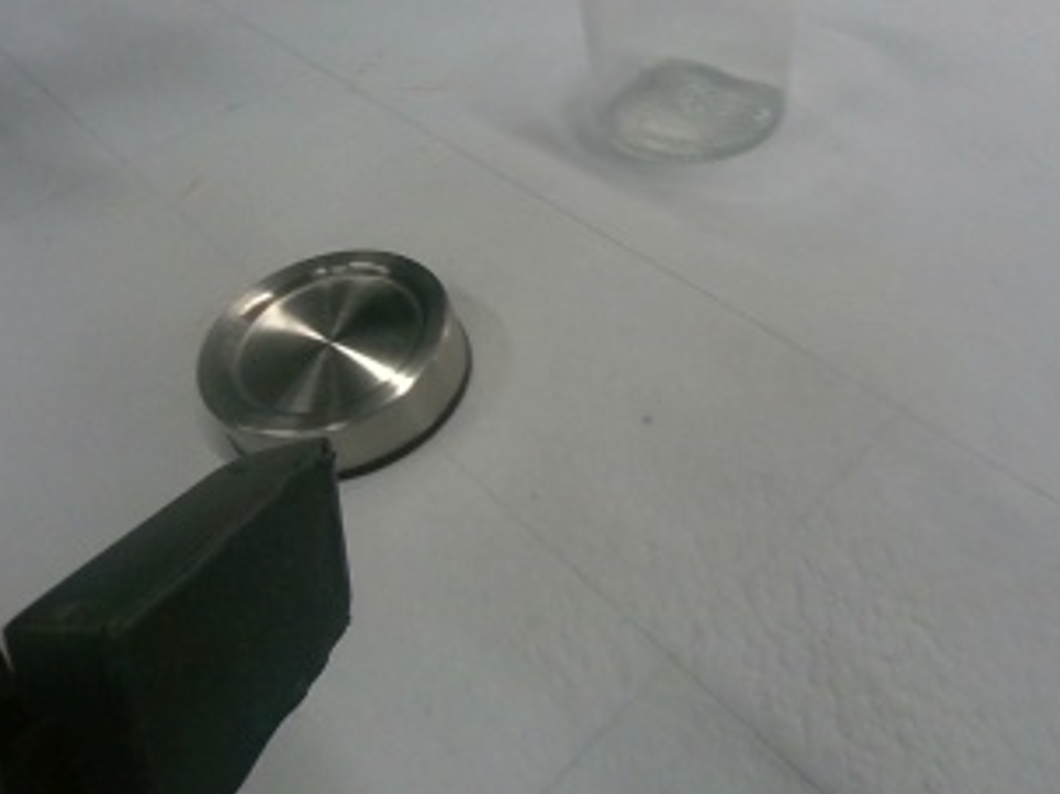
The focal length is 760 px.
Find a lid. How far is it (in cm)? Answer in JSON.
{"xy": [334, 355], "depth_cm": 20.9}
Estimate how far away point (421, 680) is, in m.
0.172
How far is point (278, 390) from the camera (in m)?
0.203
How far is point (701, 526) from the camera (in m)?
0.189
